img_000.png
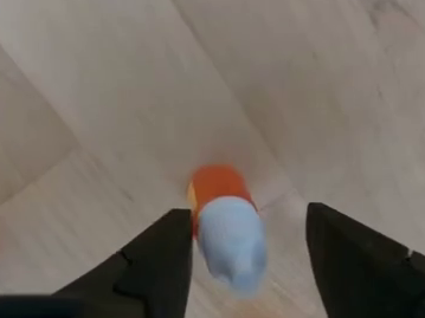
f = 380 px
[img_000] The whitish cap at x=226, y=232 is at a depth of 9.5 centimetres.
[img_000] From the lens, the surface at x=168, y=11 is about 10.9 centimetres away.
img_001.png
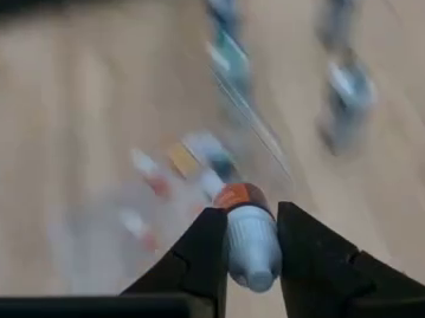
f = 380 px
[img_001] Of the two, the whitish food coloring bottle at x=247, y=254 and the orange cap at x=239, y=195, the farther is the orange cap.
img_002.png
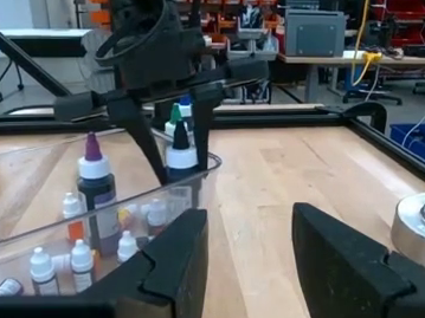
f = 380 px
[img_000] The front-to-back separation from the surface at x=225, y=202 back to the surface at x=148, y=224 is 2.9 centimetres.
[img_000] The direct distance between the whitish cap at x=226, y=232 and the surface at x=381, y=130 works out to 6.7 centimetres.
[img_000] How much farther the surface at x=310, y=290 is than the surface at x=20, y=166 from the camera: 2.4 centimetres.
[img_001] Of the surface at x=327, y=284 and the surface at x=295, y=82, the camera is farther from the surface at x=295, y=82.
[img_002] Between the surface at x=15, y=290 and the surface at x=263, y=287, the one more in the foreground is the surface at x=15, y=290.
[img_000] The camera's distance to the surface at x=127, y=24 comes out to 10.9 centimetres.
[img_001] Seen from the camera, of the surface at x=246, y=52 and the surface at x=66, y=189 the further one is the surface at x=246, y=52.
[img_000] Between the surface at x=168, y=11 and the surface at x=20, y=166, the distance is 6.5 centimetres.
